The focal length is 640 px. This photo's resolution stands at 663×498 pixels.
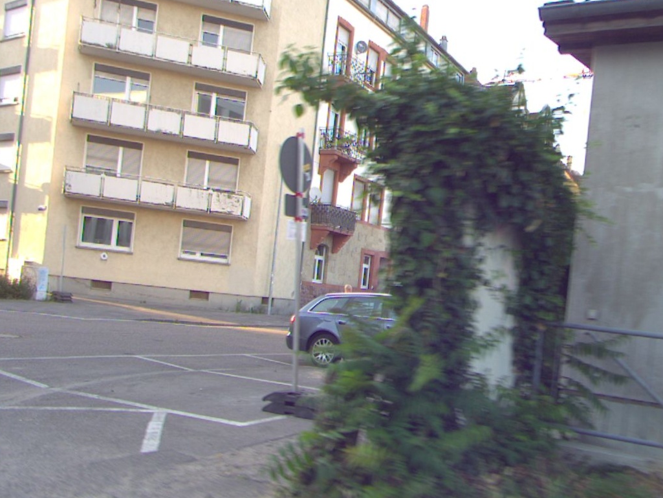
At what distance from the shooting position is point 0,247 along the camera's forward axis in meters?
30.3

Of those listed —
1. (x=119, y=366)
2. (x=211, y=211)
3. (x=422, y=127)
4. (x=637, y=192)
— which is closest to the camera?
(x=422, y=127)

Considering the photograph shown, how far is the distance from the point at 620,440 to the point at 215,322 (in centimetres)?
1922

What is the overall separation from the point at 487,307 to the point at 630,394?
85.6 inches

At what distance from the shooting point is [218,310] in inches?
1128

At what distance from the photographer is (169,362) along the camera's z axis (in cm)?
1147

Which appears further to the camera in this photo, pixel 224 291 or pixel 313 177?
pixel 224 291

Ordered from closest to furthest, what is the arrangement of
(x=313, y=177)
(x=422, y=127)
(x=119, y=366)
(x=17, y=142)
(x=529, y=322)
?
1. (x=422, y=127)
2. (x=529, y=322)
3. (x=313, y=177)
4. (x=119, y=366)
5. (x=17, y=142)

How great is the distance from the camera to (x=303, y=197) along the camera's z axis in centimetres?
720

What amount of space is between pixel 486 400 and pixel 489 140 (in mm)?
1644

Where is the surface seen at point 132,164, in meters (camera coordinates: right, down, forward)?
(-8.05, -3.27, 28.60)

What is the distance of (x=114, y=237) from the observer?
2840 cm

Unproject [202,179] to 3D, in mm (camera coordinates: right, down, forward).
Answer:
(-5357, -2781, 28902)

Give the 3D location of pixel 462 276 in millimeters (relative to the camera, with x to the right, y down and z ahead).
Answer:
(797, 156, 3817)

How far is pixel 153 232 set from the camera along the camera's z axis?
2845 cm

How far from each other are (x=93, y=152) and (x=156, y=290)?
5886 mm

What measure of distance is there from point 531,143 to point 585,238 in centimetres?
235

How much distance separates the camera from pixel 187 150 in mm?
28795

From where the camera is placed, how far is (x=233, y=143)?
91.3ft

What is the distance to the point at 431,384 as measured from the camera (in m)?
3.53

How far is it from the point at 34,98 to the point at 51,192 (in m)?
4.21

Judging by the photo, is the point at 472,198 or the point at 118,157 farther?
the point at 118,157

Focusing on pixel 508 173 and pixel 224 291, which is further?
pixel 224 291
